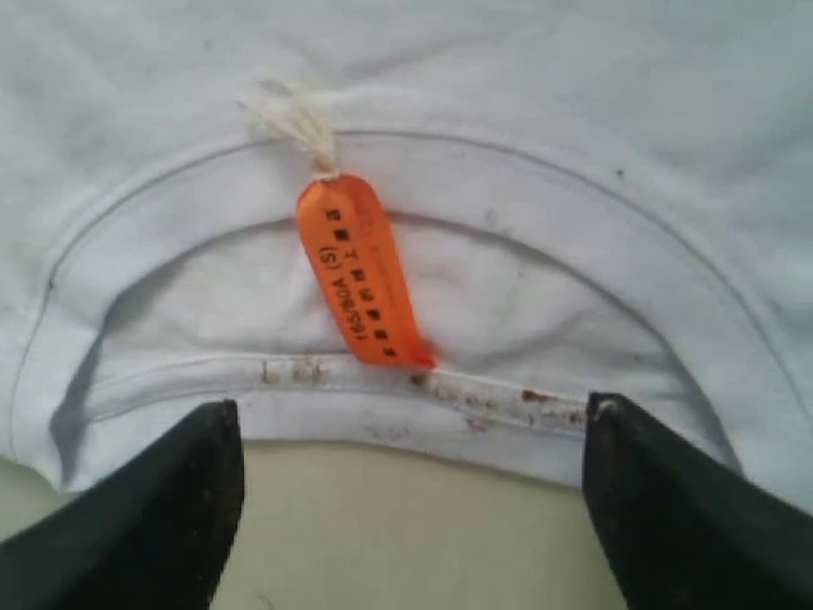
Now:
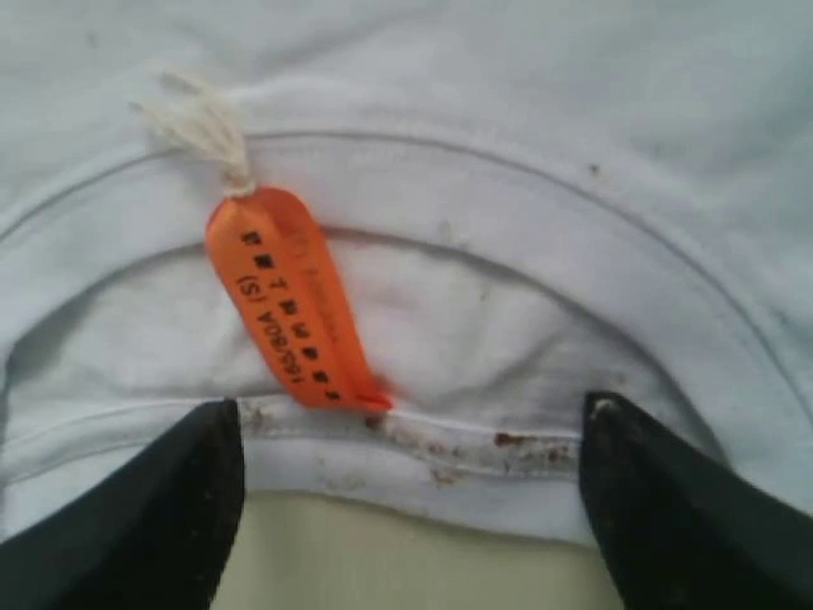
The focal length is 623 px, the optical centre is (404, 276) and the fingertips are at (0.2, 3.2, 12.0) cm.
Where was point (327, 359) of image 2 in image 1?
[387, 320]
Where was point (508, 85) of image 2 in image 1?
[550, 101]
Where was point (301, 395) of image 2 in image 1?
[362, 351]
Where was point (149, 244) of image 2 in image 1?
[238, 219]
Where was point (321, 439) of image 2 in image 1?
[371, 393]
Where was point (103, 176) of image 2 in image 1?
[208, 159]
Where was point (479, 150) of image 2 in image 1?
[524, 153]
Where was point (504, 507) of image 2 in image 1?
[528, 454]
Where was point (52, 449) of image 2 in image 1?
[135, 392]
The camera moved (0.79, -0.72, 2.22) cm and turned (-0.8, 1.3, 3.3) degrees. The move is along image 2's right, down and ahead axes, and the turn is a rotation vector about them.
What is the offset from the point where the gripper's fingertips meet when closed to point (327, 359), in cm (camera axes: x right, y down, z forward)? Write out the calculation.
In image 1: (387, 320)
Lens distortion: small
With the camera's turn undone = (387, 320) rotated by (0.8, -1.3, -3.3) degrees = (375, 313)
Parallax in x = 375 - 327 = 48 px
Pixels from centre = 375 - 404 = -29 px
Depth = (focal length * move right - pixels from centre * move ahead) / parallax = (623 * 0.79 - (-29) * 2.22) / 48 = (492.17 - (-64.38)) / 48 = 556.55 / 48 = 11.6 cm
Right of the camera = (x - centre x) * depth / focal length = (327 - 404) * 11.6 / 623 = -1.4 cm
Down from the camera = (y - centre y) * depth / focal length = (359 - 276) * 11.6 / 623 = 1.5 cm
Offset = (right, down, depth) - fingertips = (-1.4, 1.5, 11.6) - (0.2, 3.2, 12.0) = (-1.6, -1.7, -0.4) cm
Between the fingers? maybe
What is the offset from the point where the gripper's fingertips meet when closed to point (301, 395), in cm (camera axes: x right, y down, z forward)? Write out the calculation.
In image 1: (362, 351)
Lens distortion: small
With the camera's turn undone = (362, 351) rotated by (0.8, -1.3, -3.3) degrees = (352, 345)
Parallax in x = 352 - 301 = 51 px
Pixels from centre = 352 - 404 = -52 px
Depth = (focal length * move right - pixels from centre * move ahead) / parallax = (623 * 0.79 - (-52) * 2.22) / 51 = (492.17 - (-115.44)) / 51 = 607.61 / 51 = 11.9 cm
Right of the camera = (x - centre x) * depth / focal length = (301 - 404) * 11.9 / 623 = -2.0 cm
Down from the camera = (y - centre y) * depth / focal length = (395 - 276) * 11.9 / 623 = 2.3 cm
Offset = (right, down, depth) - fingertips = (-2.0, 2.3, 11.9) - (0.2, 3.2, 12.0) = (-2.2, -0.9, -0.1) cm
Between the fingers? maybe
